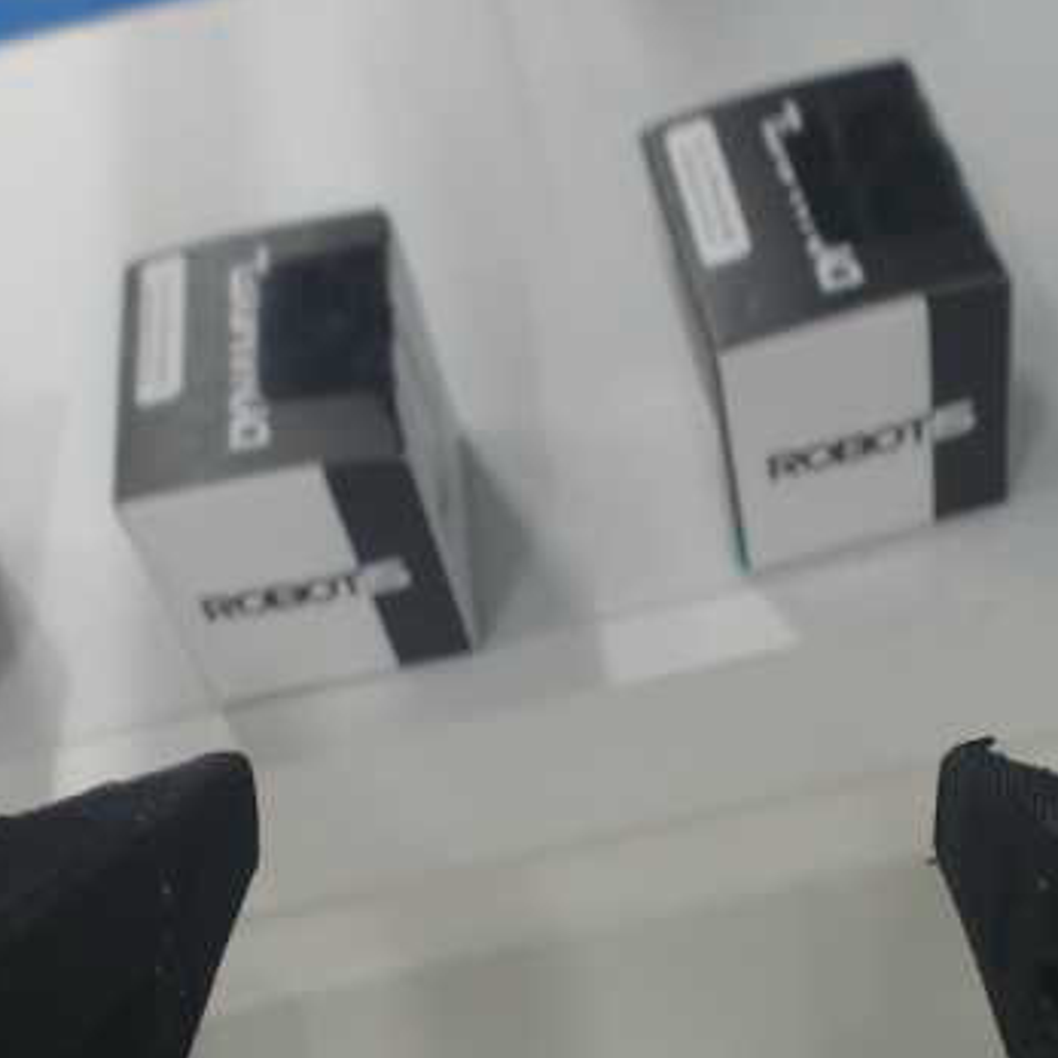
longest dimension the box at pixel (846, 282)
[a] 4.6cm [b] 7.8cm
b
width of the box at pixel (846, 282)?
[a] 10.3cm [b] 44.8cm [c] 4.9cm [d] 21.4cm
c
